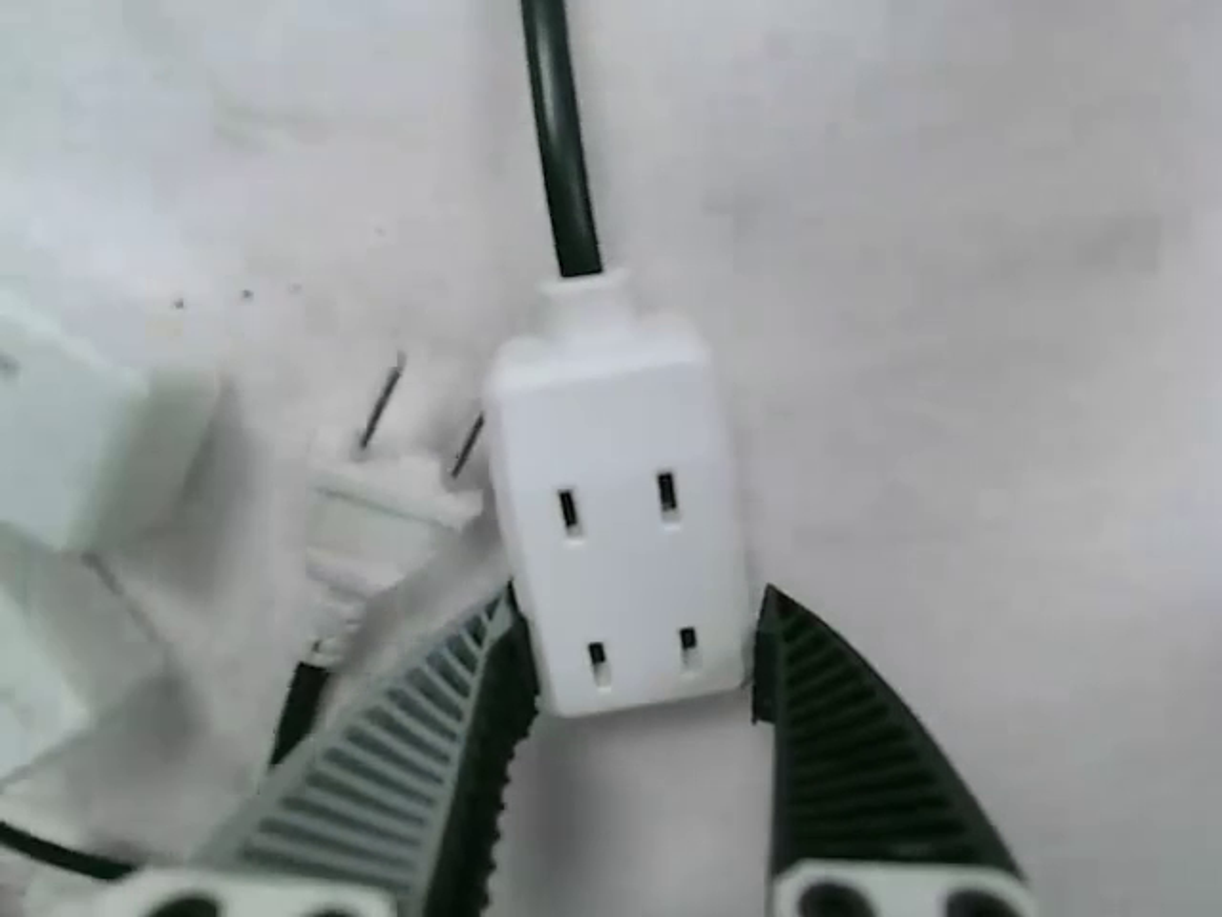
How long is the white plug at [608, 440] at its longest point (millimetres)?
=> Somewhere around 59 millimetres.
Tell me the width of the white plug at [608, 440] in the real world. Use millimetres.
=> 30 millimetres wide.
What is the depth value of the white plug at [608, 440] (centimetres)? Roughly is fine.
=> The camera is 11 centimetres from the white plug at [608, 440].
